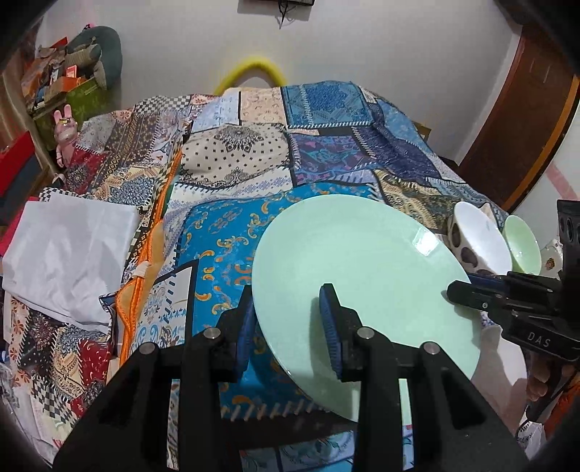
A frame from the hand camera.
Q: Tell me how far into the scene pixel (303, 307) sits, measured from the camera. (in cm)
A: Approximately 11.8 centimetres.
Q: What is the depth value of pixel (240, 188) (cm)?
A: Approximately 35.4 centimetres.
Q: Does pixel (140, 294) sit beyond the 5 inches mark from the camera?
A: Yes.
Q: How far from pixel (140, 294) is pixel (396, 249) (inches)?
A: Approximately 11.4 inches.
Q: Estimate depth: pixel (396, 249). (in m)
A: Approximately 0.172 metres.
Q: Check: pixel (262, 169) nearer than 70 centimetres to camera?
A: Yes.
